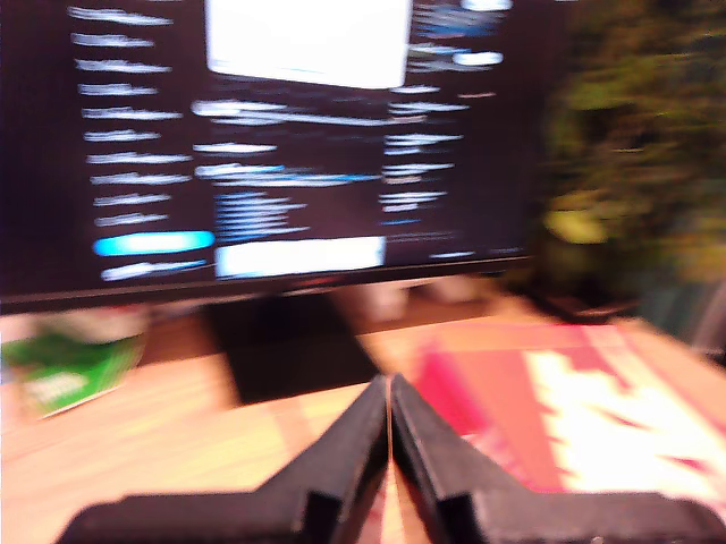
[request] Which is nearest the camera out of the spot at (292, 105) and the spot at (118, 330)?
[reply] the spot at (292, 105)
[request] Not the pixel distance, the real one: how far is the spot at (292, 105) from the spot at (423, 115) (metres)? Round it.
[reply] 0.13 m
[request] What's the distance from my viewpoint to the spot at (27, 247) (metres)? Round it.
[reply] 0.39 m
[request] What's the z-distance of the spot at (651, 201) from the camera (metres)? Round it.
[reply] 0.67 m
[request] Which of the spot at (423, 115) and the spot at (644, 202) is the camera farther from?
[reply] the spot at (644, 202)
